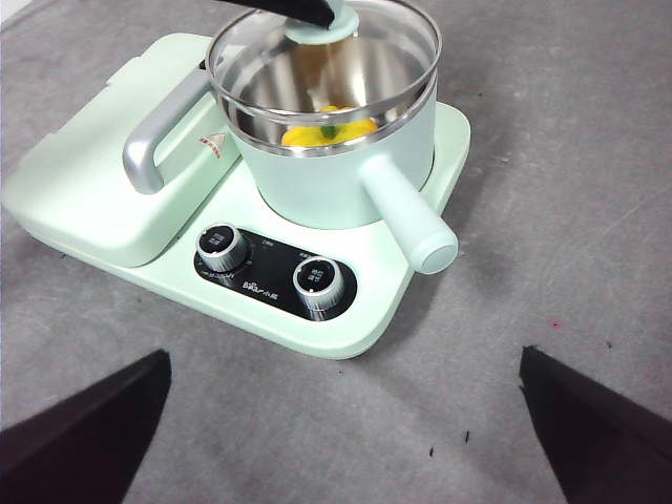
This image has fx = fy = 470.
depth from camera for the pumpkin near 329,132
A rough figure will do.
30cm

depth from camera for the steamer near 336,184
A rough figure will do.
32cm

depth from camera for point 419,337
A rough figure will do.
36cm

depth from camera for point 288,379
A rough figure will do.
36cm

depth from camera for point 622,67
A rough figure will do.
50cm

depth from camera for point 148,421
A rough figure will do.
11cm

